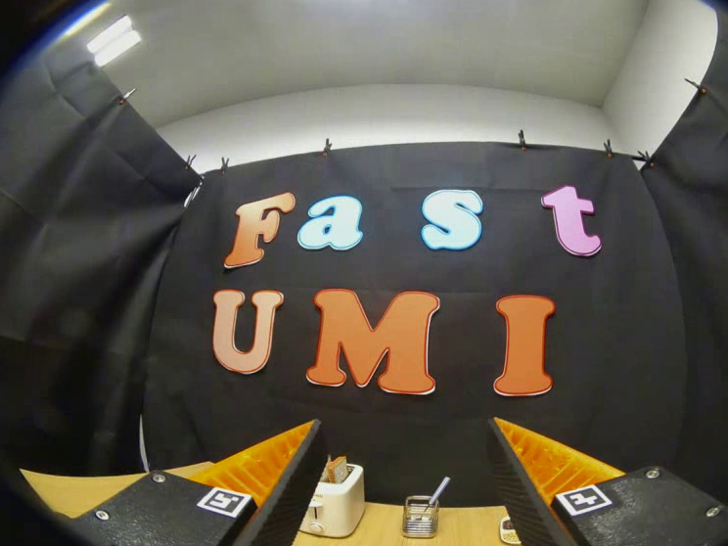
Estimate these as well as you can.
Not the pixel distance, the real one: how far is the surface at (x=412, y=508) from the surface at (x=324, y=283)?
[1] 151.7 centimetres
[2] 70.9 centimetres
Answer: 2
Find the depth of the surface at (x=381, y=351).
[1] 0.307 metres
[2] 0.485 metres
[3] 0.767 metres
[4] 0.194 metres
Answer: 3
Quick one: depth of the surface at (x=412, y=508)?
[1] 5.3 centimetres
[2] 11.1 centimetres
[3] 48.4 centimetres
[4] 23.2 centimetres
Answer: 3
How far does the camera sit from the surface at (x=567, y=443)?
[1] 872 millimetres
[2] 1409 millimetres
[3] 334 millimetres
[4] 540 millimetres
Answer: 4
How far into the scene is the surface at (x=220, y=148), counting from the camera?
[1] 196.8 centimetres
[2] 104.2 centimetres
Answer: 1
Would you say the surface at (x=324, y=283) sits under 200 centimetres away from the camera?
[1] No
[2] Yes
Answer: 2
